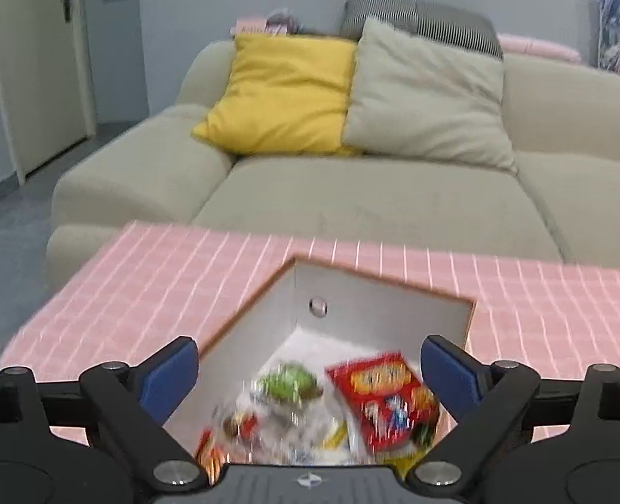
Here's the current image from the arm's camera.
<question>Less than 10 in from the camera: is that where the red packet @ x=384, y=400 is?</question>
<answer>No</answer>
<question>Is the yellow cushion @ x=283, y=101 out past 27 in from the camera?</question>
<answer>Yes</answer>
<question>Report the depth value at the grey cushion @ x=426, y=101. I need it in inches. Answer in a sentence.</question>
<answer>The estimated depth of the grey cushion @ x=426, y=101 from the camera is 40.0 in.</answer>
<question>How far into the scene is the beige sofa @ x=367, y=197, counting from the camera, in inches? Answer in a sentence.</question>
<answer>The beige sofa @ x=367, y=197 is at a depth of 34.2 in.</answer>
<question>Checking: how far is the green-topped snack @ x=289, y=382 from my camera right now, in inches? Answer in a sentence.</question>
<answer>Seen from the camera, the green-topped snack @ x=289, y=382 lies at a depth of 15.0 in.</answer>
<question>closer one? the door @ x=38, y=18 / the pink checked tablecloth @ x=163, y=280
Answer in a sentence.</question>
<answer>For the door @ x=38, y=18 versus the pink checked tablecloth @ x=163, y=280, closer to the camera is the pink checked tablecloth.</answer>
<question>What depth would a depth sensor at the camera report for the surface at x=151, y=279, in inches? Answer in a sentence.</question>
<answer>From the lens, the surface at x=151, y=279 is about 25.1 in away.</answer>
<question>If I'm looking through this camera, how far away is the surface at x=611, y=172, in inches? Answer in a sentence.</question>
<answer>Looking through the camera, the surface at x=611, y=172 is about 40.6 in away.</answer>
